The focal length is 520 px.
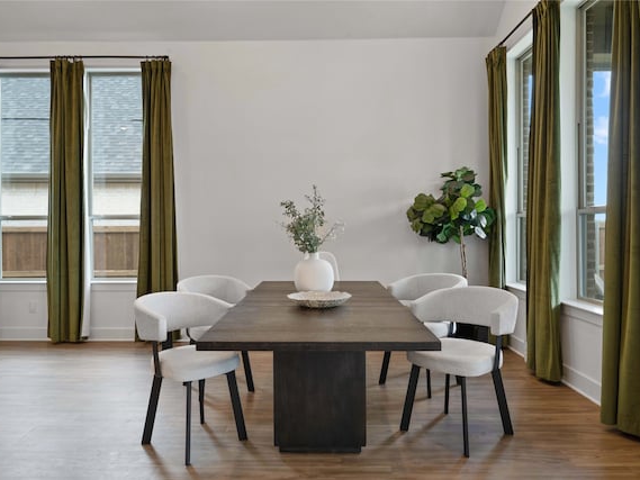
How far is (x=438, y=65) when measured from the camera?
17.5 ft

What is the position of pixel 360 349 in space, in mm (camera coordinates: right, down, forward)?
(148, 401, 1925)

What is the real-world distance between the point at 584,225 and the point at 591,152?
1.72ft

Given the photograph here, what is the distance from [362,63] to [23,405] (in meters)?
4.22

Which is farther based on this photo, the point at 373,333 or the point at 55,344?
the point at 55,344

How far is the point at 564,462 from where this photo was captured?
252cm

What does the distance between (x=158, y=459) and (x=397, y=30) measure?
4.45 metres

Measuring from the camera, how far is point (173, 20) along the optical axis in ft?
16.8

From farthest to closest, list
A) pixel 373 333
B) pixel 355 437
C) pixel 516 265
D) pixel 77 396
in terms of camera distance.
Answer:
pixel 516 265, pixel 77 396, pixel 355 437, pixel 373 333

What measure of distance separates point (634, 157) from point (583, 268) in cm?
132

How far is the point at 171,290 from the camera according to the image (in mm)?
5124

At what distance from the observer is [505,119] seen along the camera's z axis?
16.0 ft

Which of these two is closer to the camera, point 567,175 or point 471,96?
point 567,175

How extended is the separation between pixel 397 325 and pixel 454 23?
154 inches

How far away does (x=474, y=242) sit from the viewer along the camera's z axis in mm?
5338

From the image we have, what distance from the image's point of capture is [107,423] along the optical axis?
9.89ft

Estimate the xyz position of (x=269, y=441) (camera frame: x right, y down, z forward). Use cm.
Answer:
(-27, 105, 273)

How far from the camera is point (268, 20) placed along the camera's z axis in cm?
511

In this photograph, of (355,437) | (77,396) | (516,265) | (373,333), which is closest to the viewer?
(373,333)

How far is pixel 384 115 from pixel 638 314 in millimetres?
3244

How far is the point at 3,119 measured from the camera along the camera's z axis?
5445mm

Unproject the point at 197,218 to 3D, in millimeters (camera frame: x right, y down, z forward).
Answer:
(-1259, -219, 5332)

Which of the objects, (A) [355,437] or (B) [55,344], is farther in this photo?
(B) [55,344]
